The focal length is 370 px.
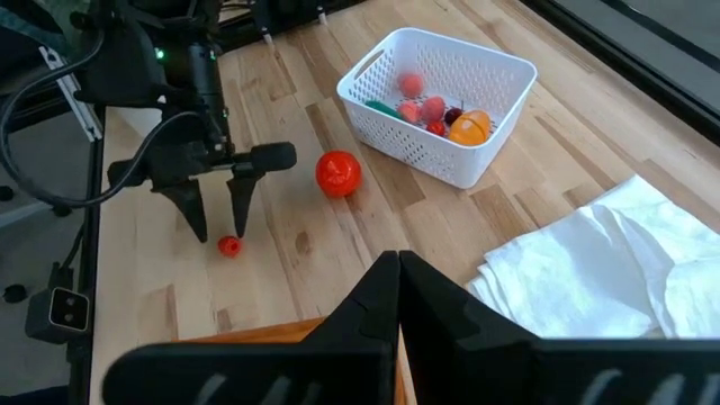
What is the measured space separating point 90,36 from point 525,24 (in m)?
0.580

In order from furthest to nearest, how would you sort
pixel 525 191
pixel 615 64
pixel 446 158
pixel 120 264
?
pixel 615 64, pixel 120 264, pixel 525 191, pixel 446 158

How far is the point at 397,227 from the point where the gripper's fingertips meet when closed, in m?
0.308

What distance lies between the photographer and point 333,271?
0.399 m

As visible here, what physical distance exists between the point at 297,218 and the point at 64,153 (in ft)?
7.033

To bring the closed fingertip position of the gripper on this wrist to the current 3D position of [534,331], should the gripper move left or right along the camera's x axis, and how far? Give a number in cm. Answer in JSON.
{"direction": "right", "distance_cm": 13.9}

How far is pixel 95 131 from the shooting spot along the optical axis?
1.930 ft

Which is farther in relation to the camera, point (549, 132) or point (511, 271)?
point (549, 132)

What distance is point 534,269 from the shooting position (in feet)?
1.163

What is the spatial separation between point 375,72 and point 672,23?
2213 mm

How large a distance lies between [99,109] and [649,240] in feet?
2.646

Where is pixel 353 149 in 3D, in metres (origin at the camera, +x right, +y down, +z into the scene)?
(-0.018, -0.072, 0.491)

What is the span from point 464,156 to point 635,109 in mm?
264

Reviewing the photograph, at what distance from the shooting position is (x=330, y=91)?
1.845 ft

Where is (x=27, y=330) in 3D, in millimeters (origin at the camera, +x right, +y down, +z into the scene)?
(-333, 124, 354)

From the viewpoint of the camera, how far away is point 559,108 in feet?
1.563

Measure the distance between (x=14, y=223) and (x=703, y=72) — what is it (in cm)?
325.3

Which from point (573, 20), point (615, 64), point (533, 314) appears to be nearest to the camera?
point (533, 314)

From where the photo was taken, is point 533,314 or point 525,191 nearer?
point 533,314

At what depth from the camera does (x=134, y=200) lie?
0.499 m

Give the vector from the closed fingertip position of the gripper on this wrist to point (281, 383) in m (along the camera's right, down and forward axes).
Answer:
(-0.019, -0.001, -0.074)

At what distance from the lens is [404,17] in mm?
642

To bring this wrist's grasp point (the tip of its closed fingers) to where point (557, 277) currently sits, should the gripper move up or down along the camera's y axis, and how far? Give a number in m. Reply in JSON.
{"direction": "down", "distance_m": 0.053}

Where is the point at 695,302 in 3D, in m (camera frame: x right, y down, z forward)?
(0.275, 0.083, 0.303)

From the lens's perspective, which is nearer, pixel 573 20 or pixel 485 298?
pixel 485 298

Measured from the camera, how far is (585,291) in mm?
338

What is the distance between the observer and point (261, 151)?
381 millimetres
